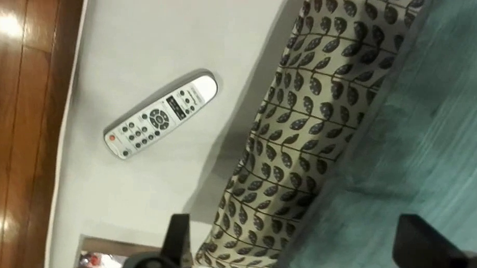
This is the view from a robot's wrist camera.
Input: Is the measured width of the remote below 8 cm? Return a boolean.
Output: true
Input: I need the blue cushion near (446, 159) at the remote. Do I move it left or right in the picture?
Output: left
Input: hey, quick one: which side does the patterned cushion near (346, 38) need to scoot toward to be centred horizontally in the picture?
Output: left
Input: is the blue cushion near (446, 159) farther from the camera than the remote or closer? one word please
Output: closer
Input: To be placed on the remote, does the patterned cushion near (346, 38) have to go down or up in the frame?
Output: down
